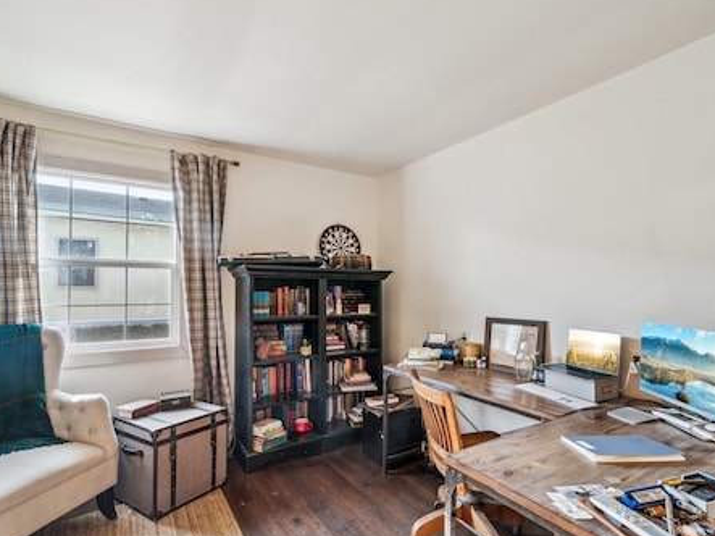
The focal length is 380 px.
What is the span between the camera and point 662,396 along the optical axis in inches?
62.6

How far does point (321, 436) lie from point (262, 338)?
0.89 metres

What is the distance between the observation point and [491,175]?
8.82ft

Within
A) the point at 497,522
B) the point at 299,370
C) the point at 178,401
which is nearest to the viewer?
the point at 497,522

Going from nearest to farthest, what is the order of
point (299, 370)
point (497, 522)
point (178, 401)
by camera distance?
point (497, 522)
point (178, 401)
point (299, 370)

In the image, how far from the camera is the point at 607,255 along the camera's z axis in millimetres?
2023

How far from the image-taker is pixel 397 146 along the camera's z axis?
2984 mm

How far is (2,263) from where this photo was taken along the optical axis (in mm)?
2302

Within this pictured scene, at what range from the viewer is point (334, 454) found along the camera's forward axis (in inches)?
115

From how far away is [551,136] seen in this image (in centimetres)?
231

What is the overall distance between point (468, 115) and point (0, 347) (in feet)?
10.0

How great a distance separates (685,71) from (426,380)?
6.60 ft

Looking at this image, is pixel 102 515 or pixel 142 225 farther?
pixel 142 225

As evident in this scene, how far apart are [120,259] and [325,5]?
7.19ft

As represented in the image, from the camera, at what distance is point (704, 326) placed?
5.43 feet

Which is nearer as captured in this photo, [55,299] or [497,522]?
[497,522]

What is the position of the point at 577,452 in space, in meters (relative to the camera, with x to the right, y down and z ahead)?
(0.76, 0.64, 1.26)

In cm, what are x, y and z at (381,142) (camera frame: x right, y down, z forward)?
(19, -94, 291)

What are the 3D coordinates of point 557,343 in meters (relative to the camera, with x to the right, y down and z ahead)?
(1.22, 0.46, 2.25)

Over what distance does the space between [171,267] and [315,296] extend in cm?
109

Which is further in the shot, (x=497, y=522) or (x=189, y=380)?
(x=189, y=380)

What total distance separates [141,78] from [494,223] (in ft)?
7.44

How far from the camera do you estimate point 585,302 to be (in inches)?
83.4
